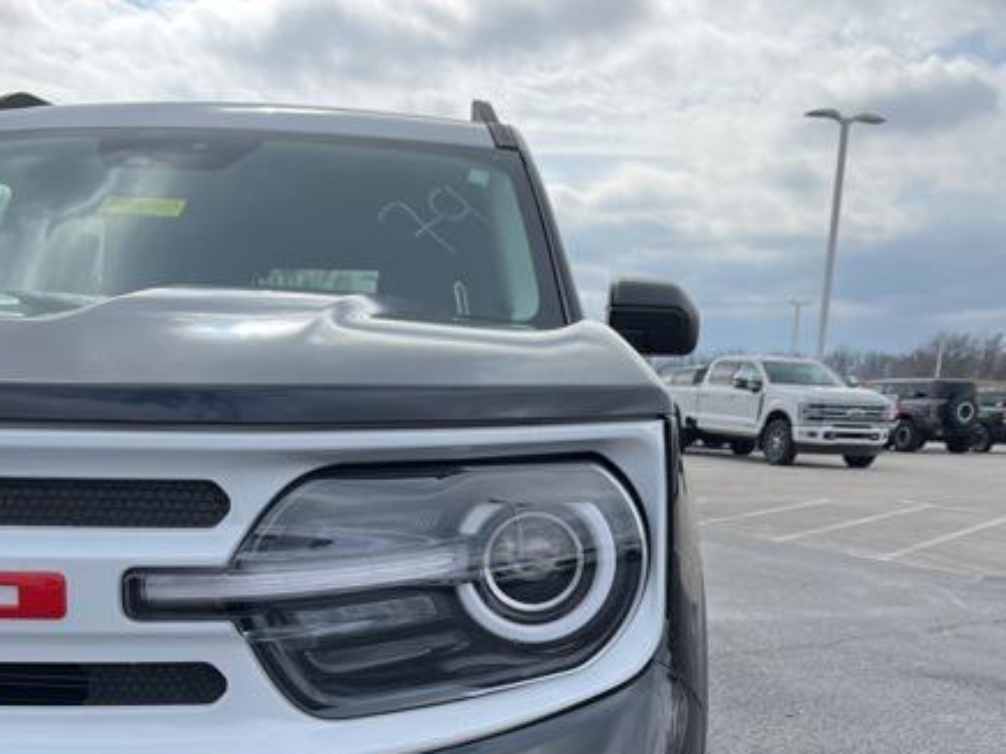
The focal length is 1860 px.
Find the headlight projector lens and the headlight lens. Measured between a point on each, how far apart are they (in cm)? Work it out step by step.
Headlight projector lens: at (534, 563), depth: about 224.6 cm
Headlight lens: at (423, 582), depth: about 222.9 cm
Difference across the image: about 13.5 cm
Depth difference = 224.6 - 222.9 = 1.7 cm
Straight-line distance = sqrt(difference across the image^2 + depth difference^2) = sqrt(13.5^2 + 1.7^2) = 13.6 cm
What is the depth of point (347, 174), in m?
2.891
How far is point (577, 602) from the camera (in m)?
2.255
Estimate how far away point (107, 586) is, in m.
2.185
